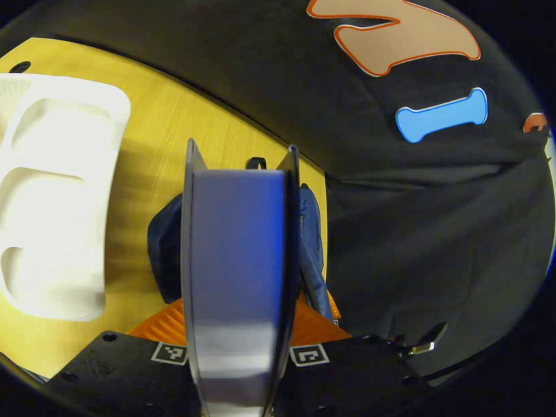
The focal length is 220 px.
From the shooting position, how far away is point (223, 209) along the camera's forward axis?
0.066 meters

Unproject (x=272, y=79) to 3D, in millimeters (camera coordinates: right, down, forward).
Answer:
(0, -275, 343)

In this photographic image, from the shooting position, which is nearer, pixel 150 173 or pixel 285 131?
pixel 150 173

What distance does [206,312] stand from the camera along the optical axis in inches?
2.40

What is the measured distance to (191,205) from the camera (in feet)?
0.208

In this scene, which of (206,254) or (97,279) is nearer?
(206,254)

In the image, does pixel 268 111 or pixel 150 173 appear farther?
pixel 268 111

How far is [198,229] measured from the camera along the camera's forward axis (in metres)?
0.063

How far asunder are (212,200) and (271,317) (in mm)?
49

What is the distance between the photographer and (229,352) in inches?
2.42

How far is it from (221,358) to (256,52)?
415 millimetres

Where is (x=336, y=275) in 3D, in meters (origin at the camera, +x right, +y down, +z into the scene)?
(0.279, 0.349, 0.937)

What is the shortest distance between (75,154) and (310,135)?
1.705ft

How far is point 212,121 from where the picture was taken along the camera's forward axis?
435mm

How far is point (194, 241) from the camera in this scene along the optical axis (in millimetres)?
62

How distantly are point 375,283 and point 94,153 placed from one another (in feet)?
3.216

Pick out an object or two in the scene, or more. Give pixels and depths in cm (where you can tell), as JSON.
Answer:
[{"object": "bag", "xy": [310, 239]}, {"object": "book", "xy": [234, 273], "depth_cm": 6.4}]

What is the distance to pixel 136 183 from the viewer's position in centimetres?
29.6
